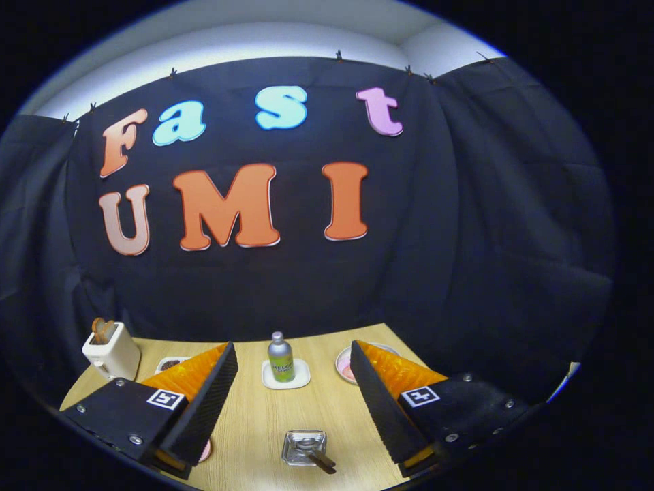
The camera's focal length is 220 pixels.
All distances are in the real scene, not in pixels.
the spot at column 301, row 190 / the spot at column 119, row 188 distance ... 0.72 metres
the spot at column 157, row 258 depth (from camera) ... 0.65 metres
line length the spot at column 403, row 233 to the spot at column 157, row 258 ... 0.92 metres
sensor-to-spot at column 274, row 90 distance ... 0.59 metres
measured depth of the spot at column 333, row 380 ... 0.50 metres
measured depth of the spot at column 154, row 117 ... 0.52 metres
distance camera to the spot at column 301, row 190 ... 0.69 metres
measured distance the spot at column 274, row 90 to the spot at column 154, row 117 ... 0.48 metres
